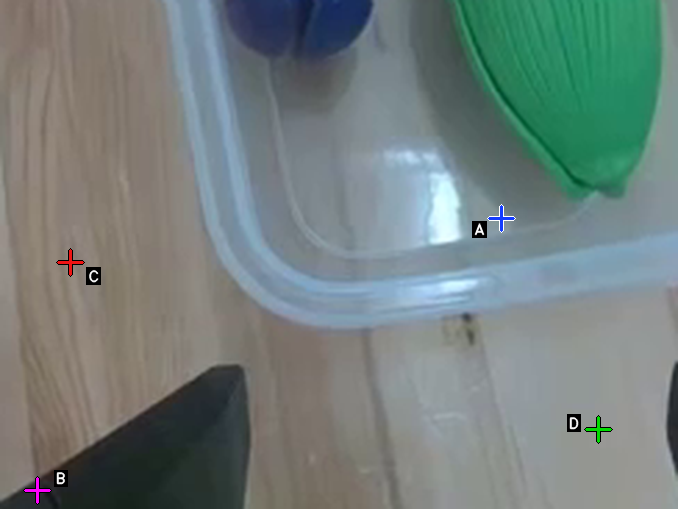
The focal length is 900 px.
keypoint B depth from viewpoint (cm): 7.5
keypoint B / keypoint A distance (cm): 16.3
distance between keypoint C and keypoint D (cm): 13.0
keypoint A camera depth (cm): 22.2
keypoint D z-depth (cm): 21.5
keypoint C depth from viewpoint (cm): 21.0
